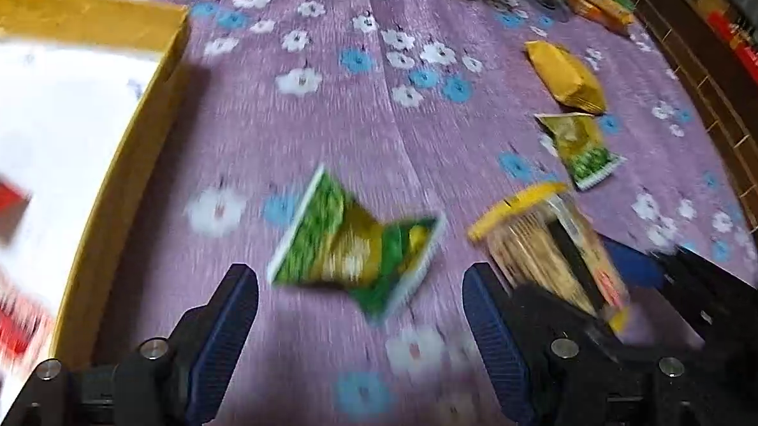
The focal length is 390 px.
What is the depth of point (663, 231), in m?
0.240
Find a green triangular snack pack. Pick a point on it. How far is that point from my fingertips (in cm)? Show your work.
Where the fingertips would meet: pixel (359, 270), depth ≈ 13.1 cm
Green triangular snack pack: pixel (357, 247), depth ≈ 14.6 cm
Ahead = object depth - fingertip depth = 14.6 - 13.1 = 1.5 cm
Right of the fingertips ≈ -0.1 cm
Down from the fingertips ≈ -0.5 cm
Straight-line distance = sqrt(ahead^2 + right^2 + down^2) = sqrt(1.5^2 + (-0.1)^2 + (-0.5)^2) = 1.6 cm
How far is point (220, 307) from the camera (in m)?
0.091
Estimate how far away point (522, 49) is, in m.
0.323
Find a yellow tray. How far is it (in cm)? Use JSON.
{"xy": [124, 158], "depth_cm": 13.0}
